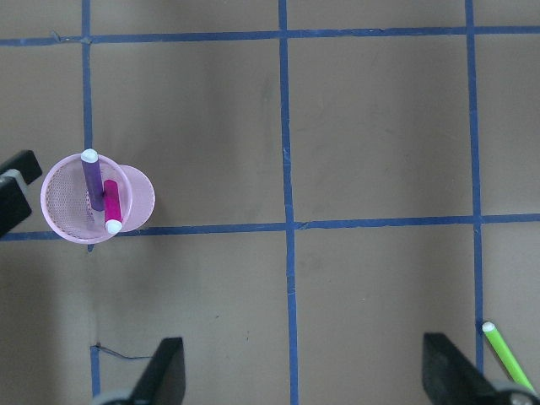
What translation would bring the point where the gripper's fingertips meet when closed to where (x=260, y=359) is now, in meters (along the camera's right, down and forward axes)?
(-0.026, 0.140, 0.333)

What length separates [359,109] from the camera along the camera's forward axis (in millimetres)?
493

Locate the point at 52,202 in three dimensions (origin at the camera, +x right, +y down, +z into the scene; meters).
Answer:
(-0.223, 0.000, 0.400)

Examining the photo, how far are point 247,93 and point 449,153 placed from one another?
0.27 m

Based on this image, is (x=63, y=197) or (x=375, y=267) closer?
(x=63, y=197)

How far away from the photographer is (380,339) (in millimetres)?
496

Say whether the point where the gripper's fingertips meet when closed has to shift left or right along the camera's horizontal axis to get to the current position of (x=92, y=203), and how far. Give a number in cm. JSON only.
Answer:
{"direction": "left", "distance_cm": 20.2}

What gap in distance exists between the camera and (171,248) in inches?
19.25

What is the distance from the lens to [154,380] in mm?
114

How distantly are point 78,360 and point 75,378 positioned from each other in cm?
2.3

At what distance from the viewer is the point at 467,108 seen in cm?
49.6

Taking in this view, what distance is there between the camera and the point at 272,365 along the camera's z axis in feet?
1.62

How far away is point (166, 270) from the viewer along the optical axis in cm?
48.9

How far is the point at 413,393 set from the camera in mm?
497

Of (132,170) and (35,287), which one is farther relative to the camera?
(35,287)

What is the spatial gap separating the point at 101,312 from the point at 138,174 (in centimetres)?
18.1

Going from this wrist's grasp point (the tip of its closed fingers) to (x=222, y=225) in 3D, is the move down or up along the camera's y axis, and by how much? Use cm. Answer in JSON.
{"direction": "up", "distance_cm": 2.9}

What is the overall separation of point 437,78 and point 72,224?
18.34 inches

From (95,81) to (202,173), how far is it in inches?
6.83

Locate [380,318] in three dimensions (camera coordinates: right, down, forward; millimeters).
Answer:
(138, 147, 496)

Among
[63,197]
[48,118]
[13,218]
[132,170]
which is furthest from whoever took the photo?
[48,118]

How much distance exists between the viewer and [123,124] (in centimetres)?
48.7

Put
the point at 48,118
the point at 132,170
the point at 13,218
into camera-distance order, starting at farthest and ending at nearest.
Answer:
the point at 48,118 > the point at 132,170 > the point at 13,218

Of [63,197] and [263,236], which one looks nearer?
[63,197]

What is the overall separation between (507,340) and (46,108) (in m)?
0.65

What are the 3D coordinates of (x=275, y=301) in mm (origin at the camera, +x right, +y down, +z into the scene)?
(5, 124, 493)

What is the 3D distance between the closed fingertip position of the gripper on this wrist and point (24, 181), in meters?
0.23
